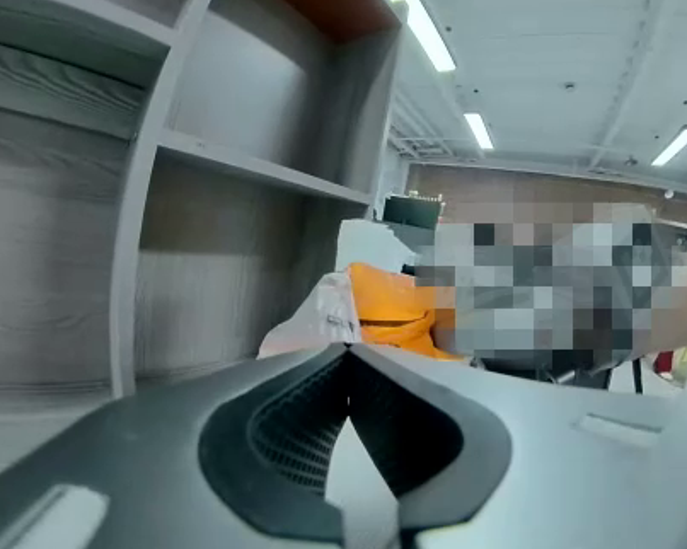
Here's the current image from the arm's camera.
camera-to-wrapper at (382, 306) distance	16 cm
pixel (415, 213) camera depth	247 cm
farther target (pixel (384, 144), pixel (496, 179))	pixel (496, 179)
